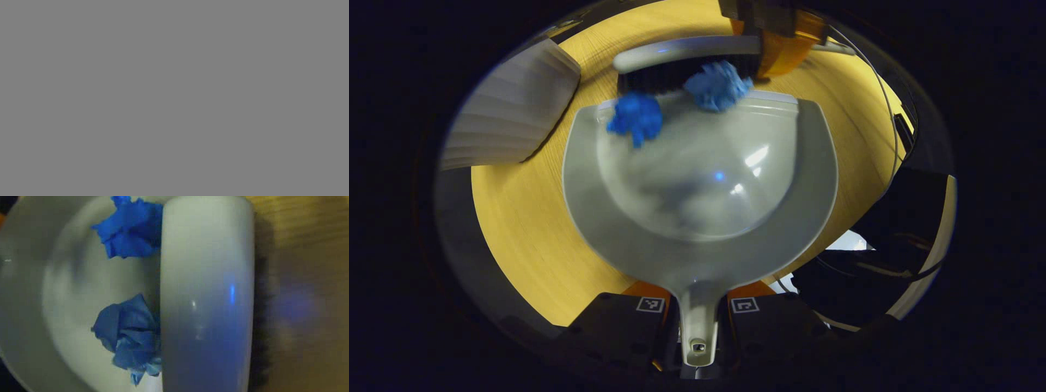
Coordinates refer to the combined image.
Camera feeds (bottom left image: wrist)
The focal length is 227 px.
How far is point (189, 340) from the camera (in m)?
0.082
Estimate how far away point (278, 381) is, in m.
0.127
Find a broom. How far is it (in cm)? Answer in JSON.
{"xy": [206, 298], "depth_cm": 7.9}
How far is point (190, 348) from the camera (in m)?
0.083
